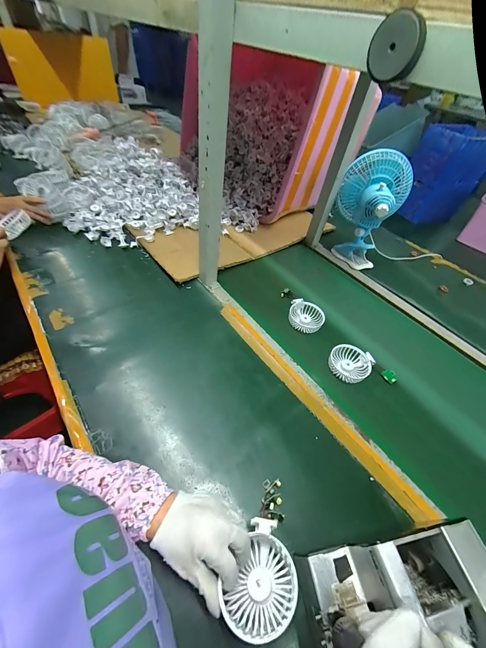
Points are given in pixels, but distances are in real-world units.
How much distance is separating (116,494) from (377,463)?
1.379ft

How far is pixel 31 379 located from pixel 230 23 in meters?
0.993

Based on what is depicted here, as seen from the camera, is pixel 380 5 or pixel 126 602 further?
pixel 380 5

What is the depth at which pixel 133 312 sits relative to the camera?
0.652m

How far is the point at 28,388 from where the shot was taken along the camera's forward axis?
83.8cm

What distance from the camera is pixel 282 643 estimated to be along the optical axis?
320 mm

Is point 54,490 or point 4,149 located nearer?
point 54,490

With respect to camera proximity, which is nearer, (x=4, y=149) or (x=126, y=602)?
(x=126, y=602)

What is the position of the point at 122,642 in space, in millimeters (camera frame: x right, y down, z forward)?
(-92, 241, 199)

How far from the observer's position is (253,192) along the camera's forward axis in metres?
0.960

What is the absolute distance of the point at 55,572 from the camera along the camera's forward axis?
0.647 ft

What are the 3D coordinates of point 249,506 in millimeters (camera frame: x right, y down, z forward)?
(10, 284, 407)

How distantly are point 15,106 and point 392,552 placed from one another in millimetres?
1764

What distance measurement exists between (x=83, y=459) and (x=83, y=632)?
21.0 centimetres

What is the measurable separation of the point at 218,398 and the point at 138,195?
72.2 centimetres

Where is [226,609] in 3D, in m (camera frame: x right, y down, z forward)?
(-0.019, 0.319, 0.292)

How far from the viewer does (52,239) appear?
29.26 inches

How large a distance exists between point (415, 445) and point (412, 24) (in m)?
0.681

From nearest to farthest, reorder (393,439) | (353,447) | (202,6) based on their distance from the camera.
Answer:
(202,6) < (353,447) < (393,439)

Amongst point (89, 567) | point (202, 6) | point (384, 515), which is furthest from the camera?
point (384, 515)

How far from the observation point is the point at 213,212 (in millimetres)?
560

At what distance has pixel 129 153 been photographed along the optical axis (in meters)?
0.802

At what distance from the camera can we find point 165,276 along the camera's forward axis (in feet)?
2.423
